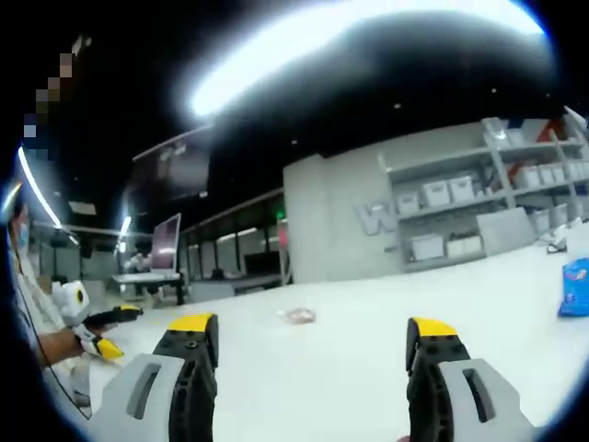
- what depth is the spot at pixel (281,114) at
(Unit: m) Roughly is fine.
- 2.54 m
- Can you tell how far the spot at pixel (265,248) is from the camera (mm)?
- 3978 mm
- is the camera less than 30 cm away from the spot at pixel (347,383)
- yes
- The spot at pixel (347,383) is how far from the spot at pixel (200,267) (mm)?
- 5120 mm
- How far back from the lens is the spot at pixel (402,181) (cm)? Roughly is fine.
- 267 cm
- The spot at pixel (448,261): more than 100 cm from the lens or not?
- yes
